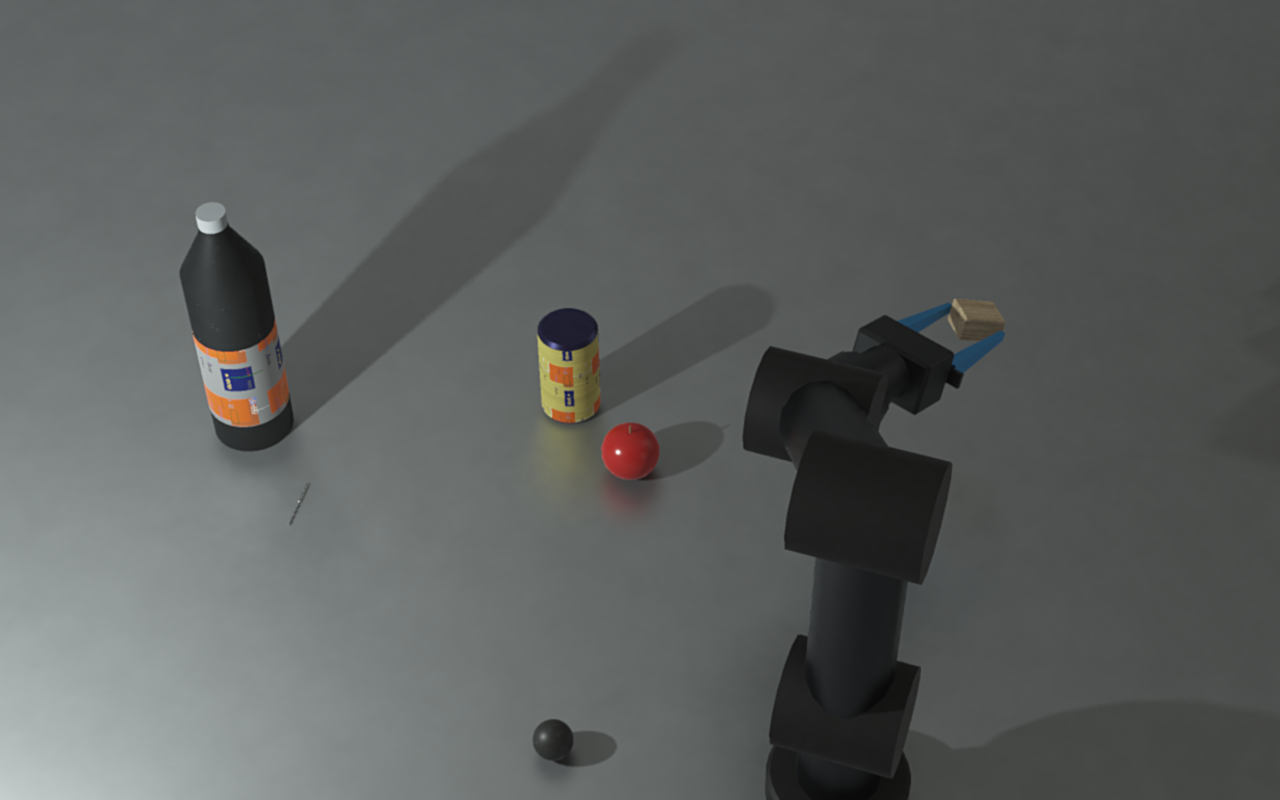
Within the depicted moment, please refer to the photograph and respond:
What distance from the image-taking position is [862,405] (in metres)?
1.94

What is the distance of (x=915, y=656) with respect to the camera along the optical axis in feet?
6.92

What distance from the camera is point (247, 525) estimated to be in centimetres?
223.6

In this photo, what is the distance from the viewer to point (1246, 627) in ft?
6.99

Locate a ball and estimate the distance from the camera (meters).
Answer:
[553,739], 2.001 meters

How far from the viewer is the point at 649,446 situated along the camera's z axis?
2244 mm

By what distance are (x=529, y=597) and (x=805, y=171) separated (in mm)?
747

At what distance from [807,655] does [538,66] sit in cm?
119.1

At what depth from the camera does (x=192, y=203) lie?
8.523 ft

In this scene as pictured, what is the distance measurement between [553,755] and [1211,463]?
80.6 centimetres

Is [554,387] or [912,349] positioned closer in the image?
[912,349]

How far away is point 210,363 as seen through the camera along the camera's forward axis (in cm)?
221.9

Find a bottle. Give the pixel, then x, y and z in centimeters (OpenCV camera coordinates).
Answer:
(235, 335), at (-42.1, -6.7, 218.2)

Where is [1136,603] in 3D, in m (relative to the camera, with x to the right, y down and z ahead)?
(0.510, 0.209, 2.153)

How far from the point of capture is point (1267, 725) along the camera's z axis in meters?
2.05

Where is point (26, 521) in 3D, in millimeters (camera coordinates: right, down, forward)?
(-656, 130, 2243)

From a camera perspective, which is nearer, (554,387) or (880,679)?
(880,679)

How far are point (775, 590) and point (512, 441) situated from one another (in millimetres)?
352

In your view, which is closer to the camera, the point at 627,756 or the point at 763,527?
the point at 627,756
